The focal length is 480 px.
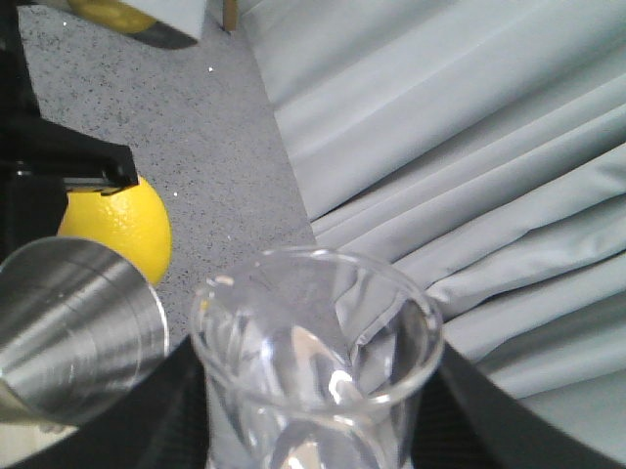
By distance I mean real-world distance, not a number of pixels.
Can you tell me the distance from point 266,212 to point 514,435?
0.521m

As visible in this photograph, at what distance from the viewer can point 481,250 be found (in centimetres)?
53.3

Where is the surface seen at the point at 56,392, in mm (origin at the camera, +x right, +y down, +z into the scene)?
(-64, 41, 118)

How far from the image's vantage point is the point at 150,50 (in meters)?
0.518

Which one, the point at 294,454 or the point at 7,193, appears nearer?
the point at 294,454

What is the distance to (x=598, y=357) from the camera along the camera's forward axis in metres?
0.475

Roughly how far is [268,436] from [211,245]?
1.290 ft

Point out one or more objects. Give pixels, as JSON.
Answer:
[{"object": "clear glass beaker", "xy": [313, 332]}]

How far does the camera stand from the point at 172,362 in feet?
0.300

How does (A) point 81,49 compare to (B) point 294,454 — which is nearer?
(B) point 294,454

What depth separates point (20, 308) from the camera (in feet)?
0.379

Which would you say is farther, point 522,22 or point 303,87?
point 303,87

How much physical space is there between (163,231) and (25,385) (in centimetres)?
18.4

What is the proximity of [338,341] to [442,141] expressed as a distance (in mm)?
535

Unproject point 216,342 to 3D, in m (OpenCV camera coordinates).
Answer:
(-0.022, 0.026, 0.105)

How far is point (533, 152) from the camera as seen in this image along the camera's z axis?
1.722 ft

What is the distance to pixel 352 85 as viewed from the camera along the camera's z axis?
699 millimetres

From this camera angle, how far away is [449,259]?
552 mm
